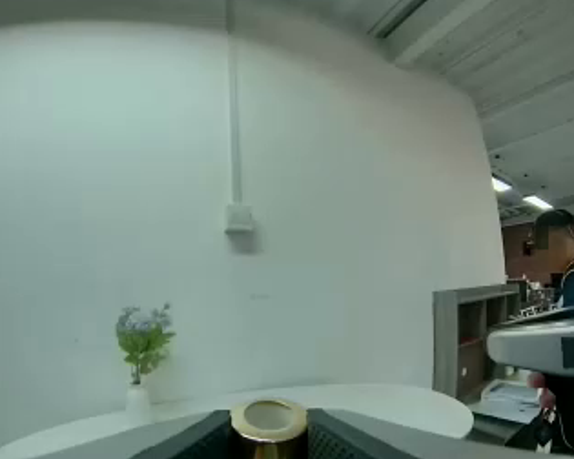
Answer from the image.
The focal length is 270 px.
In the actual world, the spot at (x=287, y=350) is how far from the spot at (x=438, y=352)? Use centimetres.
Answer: The distance is about 79 cm.
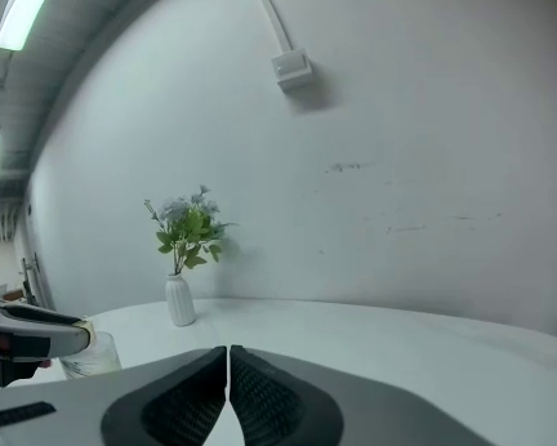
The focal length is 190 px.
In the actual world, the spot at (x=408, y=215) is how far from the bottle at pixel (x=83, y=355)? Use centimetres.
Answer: The distance is about 56 cm.
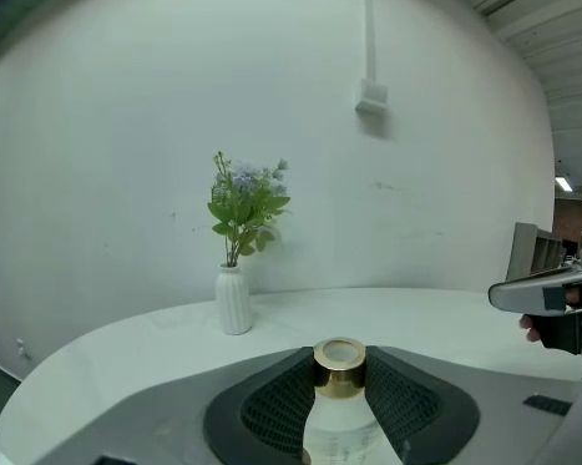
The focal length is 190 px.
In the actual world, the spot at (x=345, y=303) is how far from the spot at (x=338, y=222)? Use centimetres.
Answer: The distance is about 22 cm.
